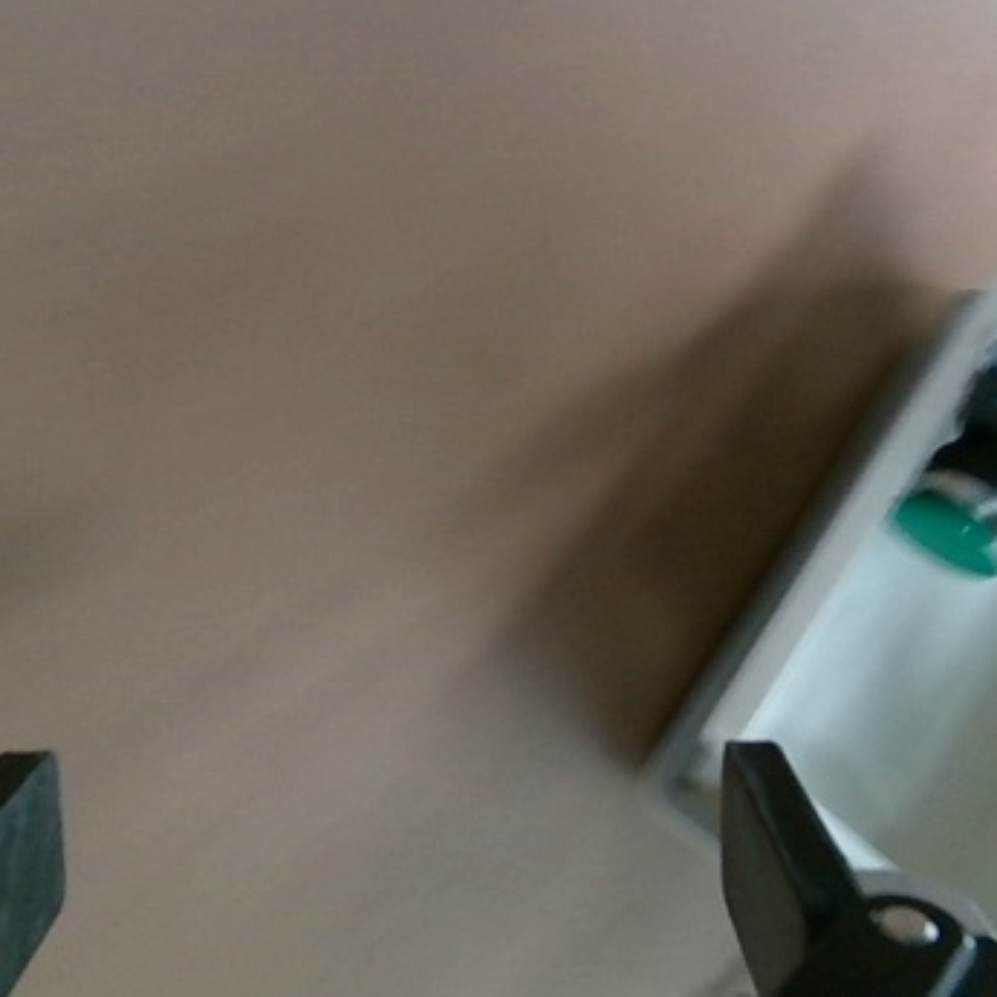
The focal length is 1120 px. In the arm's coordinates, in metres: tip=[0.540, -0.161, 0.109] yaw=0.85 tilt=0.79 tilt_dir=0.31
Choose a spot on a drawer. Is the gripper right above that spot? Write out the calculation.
Drawer: pixel (981, 715)
Going straight down, the gripper lands at: (63, 457)
Offset right in the picture ≈ 0.298 m
Offset up in the picture ≈ -0.204 m
Picture right, in the arm's axes = (cos(yaw), sin(yaw)) = (cos(0.85), sin(0.85)) = (0.660, 0.751)
Picture up, in the arm's axes = (-sin(yaw), cos(yaw)) = (-0.751, 0.660)
Move = offset right × picture right + offset up × picture up = 0.298 × (0.660, 0.751) + (-0.204) × (-0.751, 0.660) = (0.350, 0.089) m
Goal = tip + move = (0.540, -0.161) + (0.350, 0.089) = (0.890, -0.072) m
Length of the move = √(0.350² + 0.089²) = 0.361 m
Lined up (within 0.02 m)? 0.361 ≥ 0.02, so no
